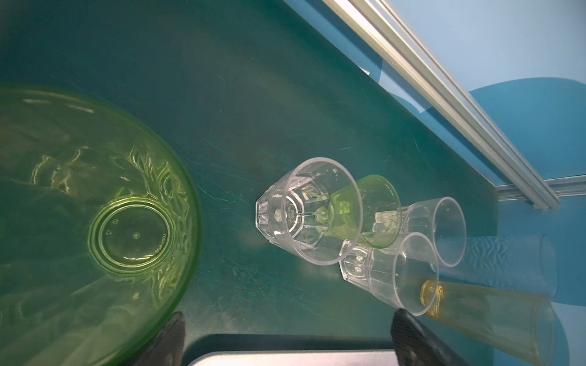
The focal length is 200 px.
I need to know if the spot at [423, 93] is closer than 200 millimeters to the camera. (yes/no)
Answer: No.
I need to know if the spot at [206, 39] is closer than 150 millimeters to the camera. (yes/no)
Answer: No.
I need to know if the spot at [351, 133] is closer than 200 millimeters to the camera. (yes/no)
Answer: No.
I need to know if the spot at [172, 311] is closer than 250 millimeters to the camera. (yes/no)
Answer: Yes.
